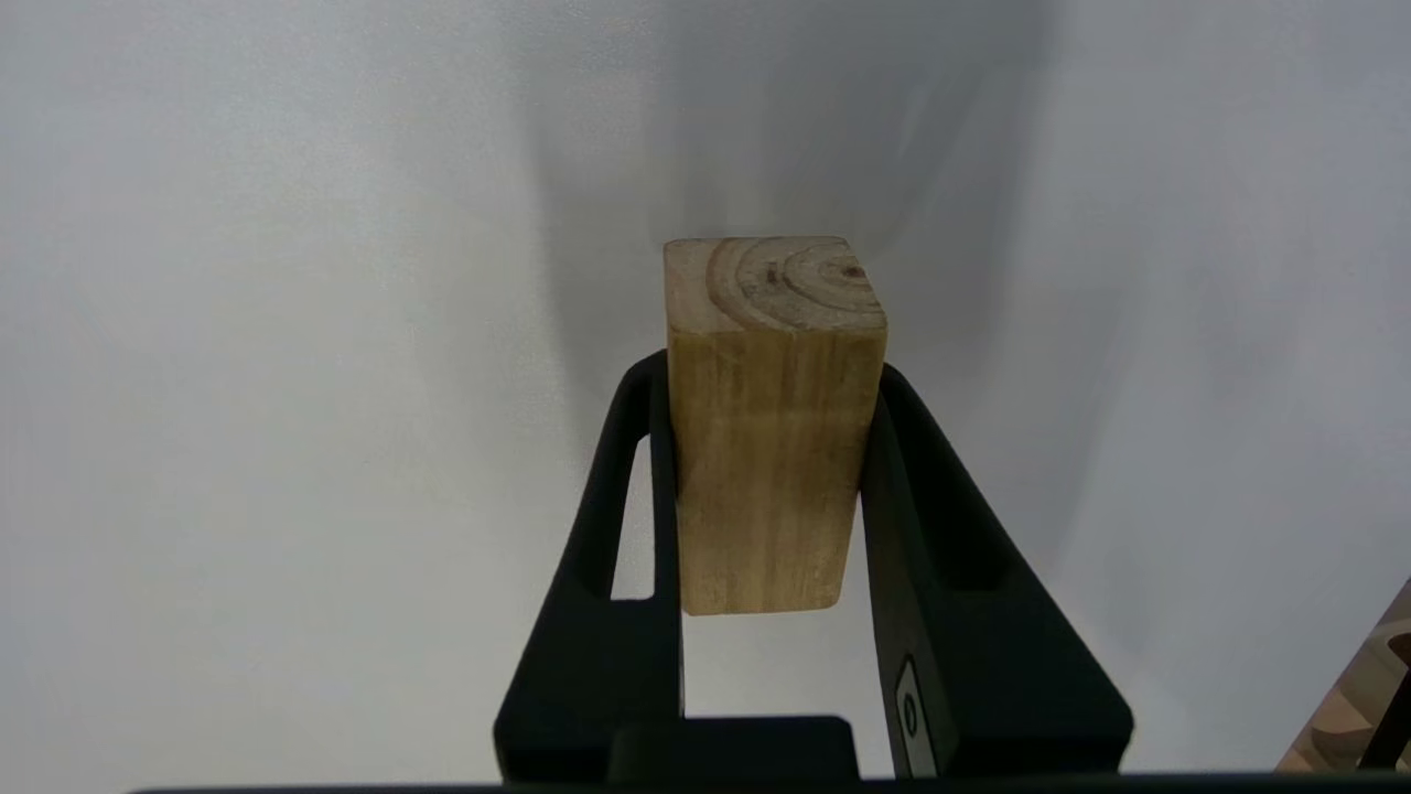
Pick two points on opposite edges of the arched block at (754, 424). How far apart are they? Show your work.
Real span ≈ 2.8 cm
Endpoints: (674, 428), (871, 420)
Span in the image = √((871 - 674)² + (428 - 420)²) = 197 px
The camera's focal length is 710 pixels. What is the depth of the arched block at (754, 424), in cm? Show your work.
Distance from the camera = focal length · real span / span in the image = 710 · 2.8 / 197 = 10.1 cm
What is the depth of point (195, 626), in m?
0.185
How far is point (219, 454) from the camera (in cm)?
15.4
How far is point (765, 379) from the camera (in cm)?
9.8
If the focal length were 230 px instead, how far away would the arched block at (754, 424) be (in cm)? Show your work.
Distance from the camera = focal length · real span / span in the image = 230 · 2.8 / 197 = 3.3 cm
